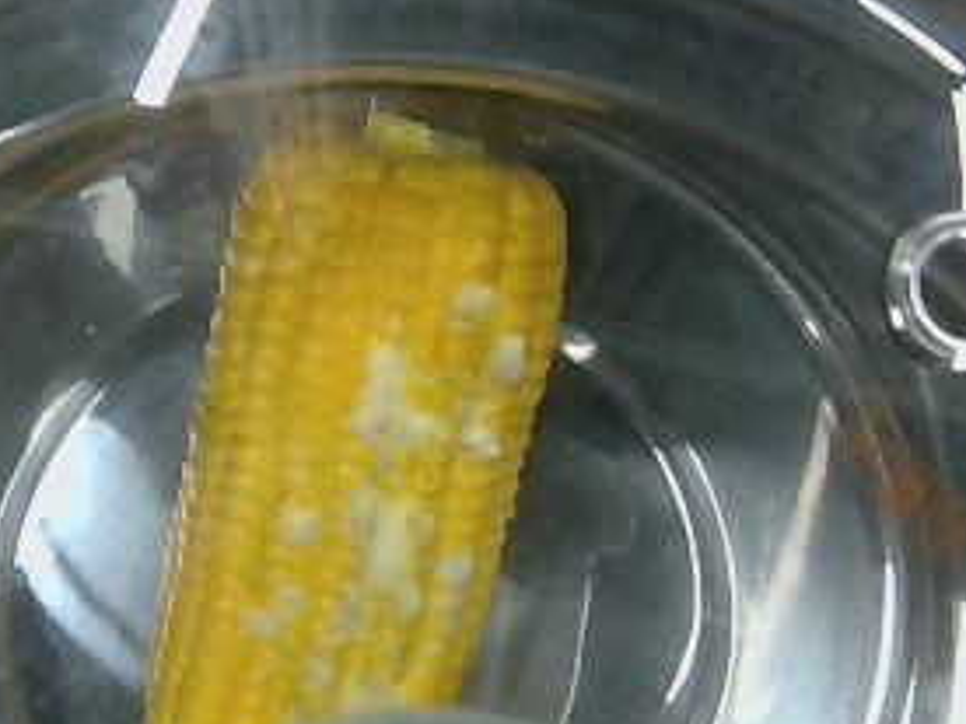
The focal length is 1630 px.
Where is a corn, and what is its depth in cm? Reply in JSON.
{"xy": [383, 327], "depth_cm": 22.7}
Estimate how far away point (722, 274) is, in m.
0.262
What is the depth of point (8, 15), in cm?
19.1
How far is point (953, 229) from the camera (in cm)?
20.1
